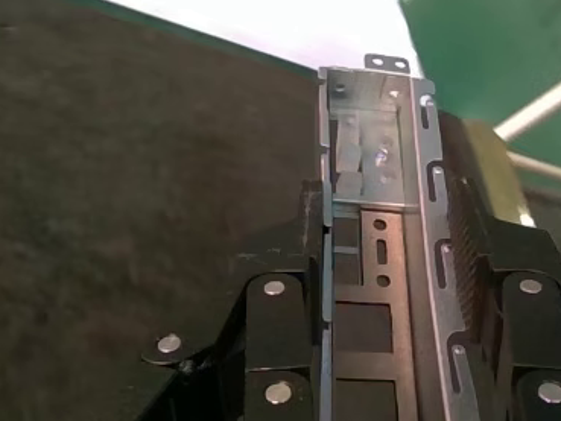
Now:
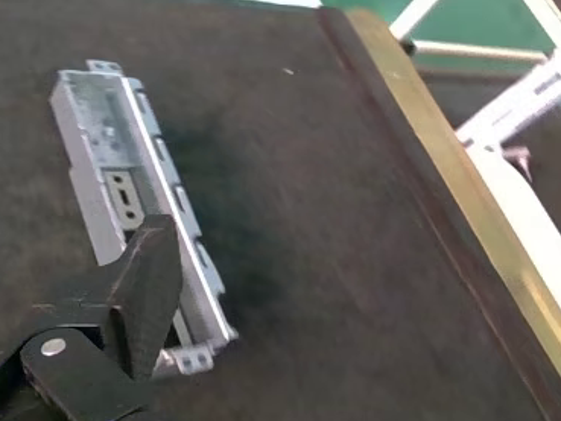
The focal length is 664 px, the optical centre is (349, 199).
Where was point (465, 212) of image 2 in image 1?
hidden
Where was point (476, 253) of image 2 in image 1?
hidden
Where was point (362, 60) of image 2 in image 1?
[474, 176]
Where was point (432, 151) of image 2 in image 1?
hidden
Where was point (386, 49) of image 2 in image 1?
[500, 169]
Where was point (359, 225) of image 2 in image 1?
hidden
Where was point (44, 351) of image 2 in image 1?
on the gripper
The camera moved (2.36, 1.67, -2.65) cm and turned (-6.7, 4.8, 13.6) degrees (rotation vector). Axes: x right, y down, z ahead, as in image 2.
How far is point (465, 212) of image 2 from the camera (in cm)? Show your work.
In image 1: hidden, so can't triangulate
Estimated depth ≈ 40.4 cm
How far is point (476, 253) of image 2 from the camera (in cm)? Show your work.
In image 1: hidden, so can't triangulate
Estimated depth ≈ 39.5 cm
